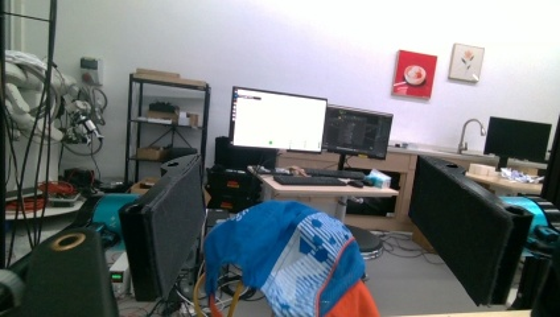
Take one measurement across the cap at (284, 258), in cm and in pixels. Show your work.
Actual size ≈ 14.0 cm
Opposite edges: (205, 258), (362, 258)
Apparent size = 362 − 205 = 157 px
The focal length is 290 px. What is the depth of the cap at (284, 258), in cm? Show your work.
Depth = focal length × actual size / apparent size = 290 × 14.0 / 157 = 25.9 cm
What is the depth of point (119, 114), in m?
2.91
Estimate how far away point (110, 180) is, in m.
2.89
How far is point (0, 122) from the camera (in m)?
0.83
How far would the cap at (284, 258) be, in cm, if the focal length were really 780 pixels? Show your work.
Depth = focal length × actual size / apparent size = 780 × 14.0 / 157 = 69.6 cm
